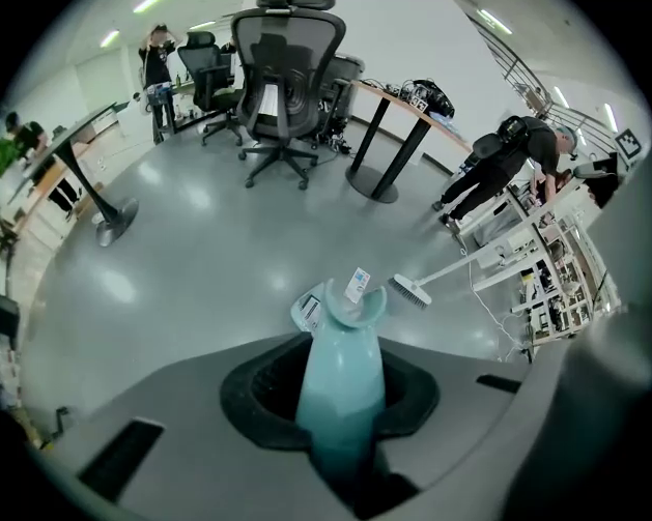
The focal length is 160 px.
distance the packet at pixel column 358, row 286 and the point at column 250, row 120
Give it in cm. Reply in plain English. 113.2 centimeters
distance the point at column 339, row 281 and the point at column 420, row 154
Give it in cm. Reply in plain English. 269.4 centimeters
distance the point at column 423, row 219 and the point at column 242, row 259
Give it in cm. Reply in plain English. 161.6 centimeters
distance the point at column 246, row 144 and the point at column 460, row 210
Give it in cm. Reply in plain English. 231.3 centimeters
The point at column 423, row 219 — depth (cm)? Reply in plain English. About 140.3 centimeters.
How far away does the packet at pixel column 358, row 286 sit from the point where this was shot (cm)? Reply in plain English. 88.6 centimeters from the camera.
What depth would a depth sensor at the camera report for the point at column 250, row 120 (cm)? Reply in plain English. Approximately 64.1 centimeters.
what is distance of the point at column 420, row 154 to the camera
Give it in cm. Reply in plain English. Roughly 207.6 centimeters from the viewpoint.
